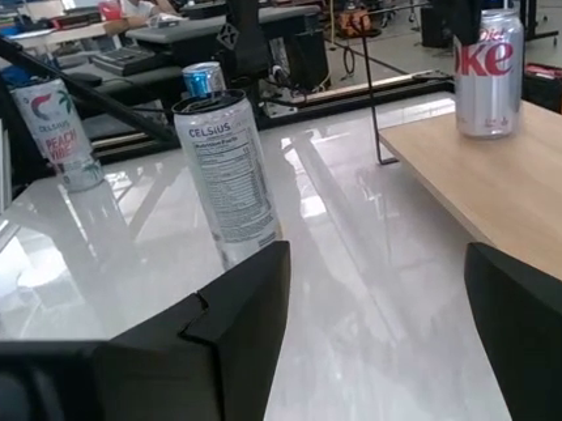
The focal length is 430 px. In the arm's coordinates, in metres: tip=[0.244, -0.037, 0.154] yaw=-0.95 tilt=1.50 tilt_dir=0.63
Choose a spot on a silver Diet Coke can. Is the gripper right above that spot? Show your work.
Silver Diet Coke can: at (488, 75)
Going straight down, the gripper lands: below the picture
Error right in the picture ≈ 0.130 m
Error up in the picture ≈ 0.337 m
Picture right, in the arm's axes = (cos(yaw), sin(yaw)) = (cos(-0.95), sin(-0.95)) = (0.582, -0.813)
Picture up, in the arm's axes = (-sin(yaw), cos(yaw)) = (0.813, 0.582)
Move = error right × picture right + error up × picture up = 0.130 × (0.582, -0.813) + 0.337 × (0.813, 0.582) = (0.350, 0.090) m
New position = tip + move = (0.244, -0.037) + (0.350, 0.090) = (0.594, 0.053) m
Distance to move = √(0.350² + 0.090²) = 0.361 m
Lined up (within 0.02 m)? 0.361 ≥ 0.02, so no
